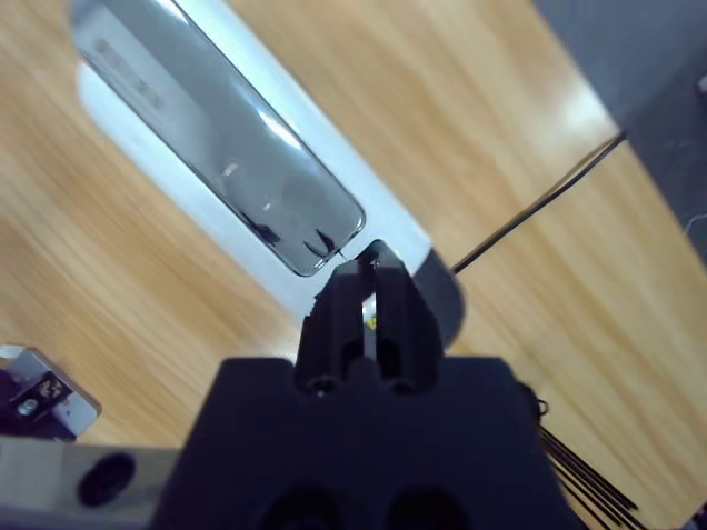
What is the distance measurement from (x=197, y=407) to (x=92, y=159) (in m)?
0.300

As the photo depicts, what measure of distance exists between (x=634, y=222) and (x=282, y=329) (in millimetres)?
474

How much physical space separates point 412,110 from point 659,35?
1512 millimetres

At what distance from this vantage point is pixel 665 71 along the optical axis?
120.0 centimetres

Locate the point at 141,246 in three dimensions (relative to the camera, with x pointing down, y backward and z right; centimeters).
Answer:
(-2.1, -37.4, -23.5)

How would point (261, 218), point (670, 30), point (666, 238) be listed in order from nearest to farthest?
point (261, 218)
point (666, 238)
point (670, 30)

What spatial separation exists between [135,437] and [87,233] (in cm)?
24.2

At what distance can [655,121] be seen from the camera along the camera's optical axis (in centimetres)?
121.3

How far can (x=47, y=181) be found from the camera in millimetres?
359

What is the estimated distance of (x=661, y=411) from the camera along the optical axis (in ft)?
1.486

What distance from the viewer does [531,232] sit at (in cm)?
41.3

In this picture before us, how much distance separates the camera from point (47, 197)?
0.361 metres

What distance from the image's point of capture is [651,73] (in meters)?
1.197

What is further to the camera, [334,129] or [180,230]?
[180,230]

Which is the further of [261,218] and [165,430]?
[165,430]

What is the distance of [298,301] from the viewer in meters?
0.184

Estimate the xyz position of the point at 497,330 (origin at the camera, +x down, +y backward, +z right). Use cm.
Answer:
(8.5, -42.1, 18.7)

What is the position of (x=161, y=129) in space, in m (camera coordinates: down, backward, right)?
(-0.066, -0.165, -0.093)

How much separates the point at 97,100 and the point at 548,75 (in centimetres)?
45.2

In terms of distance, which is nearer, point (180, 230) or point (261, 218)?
point (261, 218)

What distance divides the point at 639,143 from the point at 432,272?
149.3 centimetres

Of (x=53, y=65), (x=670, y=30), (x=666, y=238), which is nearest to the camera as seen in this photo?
(x=53, y=65)

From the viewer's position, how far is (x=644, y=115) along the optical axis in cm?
120.8
